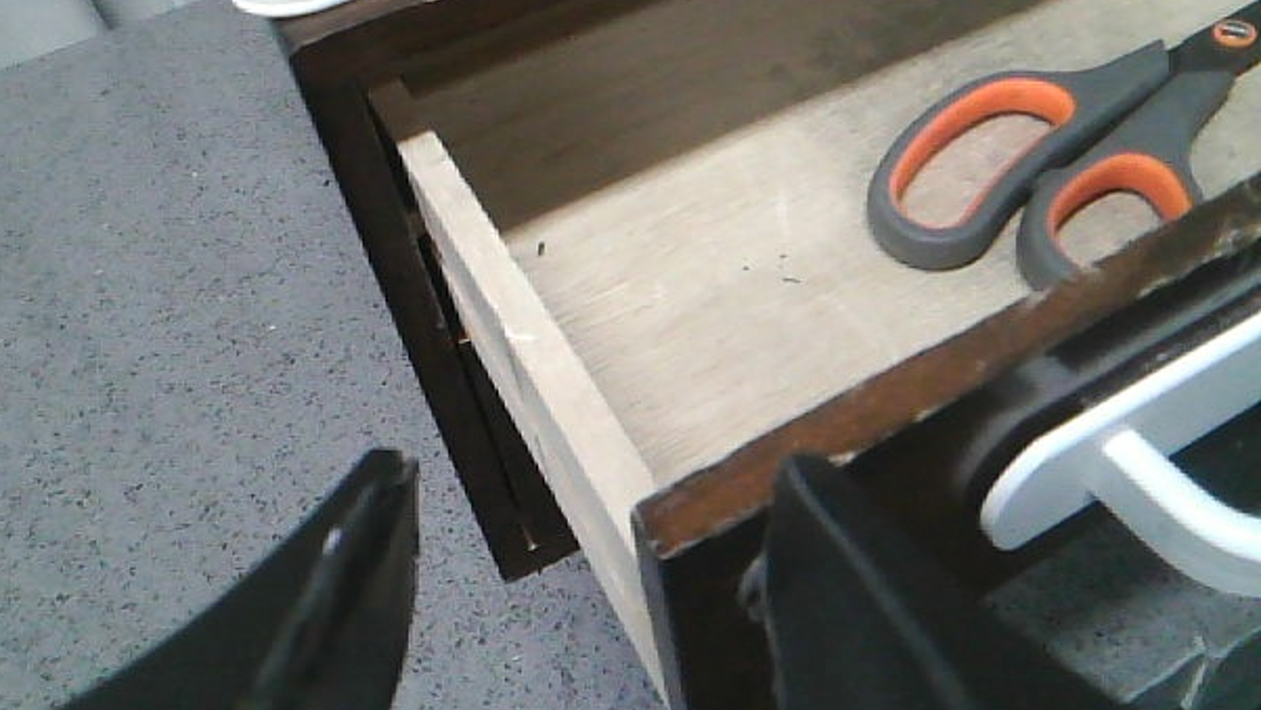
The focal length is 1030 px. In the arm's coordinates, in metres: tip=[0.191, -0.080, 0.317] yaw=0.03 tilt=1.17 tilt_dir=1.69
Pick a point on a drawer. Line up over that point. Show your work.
Drawer: at (639, 162)
Spot straight below the gripper: below the picture
Error right in the picture: about -0.001 m
Error up in the picture: about 0.163 m
Picture right, in the arm's axes = (cos(yaw), sin(yaw)) = (cos(0.03), sin(0.03)) = (1.000, 0.030)
Picture up, in the arm's axes = (-sin(yaw), cos(yaw)) = (-0.030, 1.000)
Move = error right * picture right + error up * picture up = -0.001 * (1.000, 0.030) + 0.163 * (-0.030, 1.000) = (-0.006, 0.163) m
Target = tip + move = (0.191, -0.080) + (-0.006, 0.163) = (0.185, 0.083) m
Length of the move = sqrt((-0.006)^2 + 0.163^2) = 0.163 m
Already lined up (within 0.02 m)? 0.163 >= 0.02, so no
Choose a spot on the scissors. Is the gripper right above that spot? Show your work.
Scissors: at (1127, 116)
Spot straight below the gripper: below the picture
Error right in the picture: about 0.131 m
Error up in the picture: about 0.163 m
Picture right, in the arm's axes = (cos(yaw), sin(yaw)) = (cos(0.03), sin(0.03)) = (1.000, 0.030)
Picture up, in the arm's axes = (-sin(yaw), cos(yaw)) = (-0.030, 1.000)
Move = error right * picture right + error up * picture up = 0.131 * (1.000, 0.030) + 0.163 * (-0.030, 1.000) = (0.126, 0.167) m
Target = tip + move = (0.191, -0.080) + (0.126, 0.167) = (0.317, 0.087) m
Length of the move = sqrt(0.126^2 + 0.167^2) = 0.209 m
Lined up (within 0.02 m)? 0.209 >= 0.02, so no
